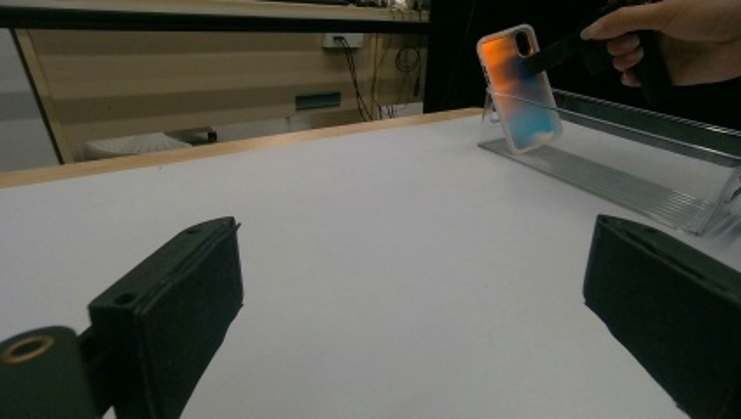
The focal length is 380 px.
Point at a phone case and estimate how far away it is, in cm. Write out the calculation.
Pixel: (521, 89)
Edges: (502, 31), (536, 145)
Apparent size = √((536 - 502)² + (145 - 31)²) = 119 px
Physical size ≈ 14.3 cm
Distance from the camera = focal length · physical size / apparent size = 380 · 14.3 / 119 = 45.7 cm
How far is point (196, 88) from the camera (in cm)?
131.0
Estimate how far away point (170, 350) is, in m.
0.06
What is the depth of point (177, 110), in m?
1.31
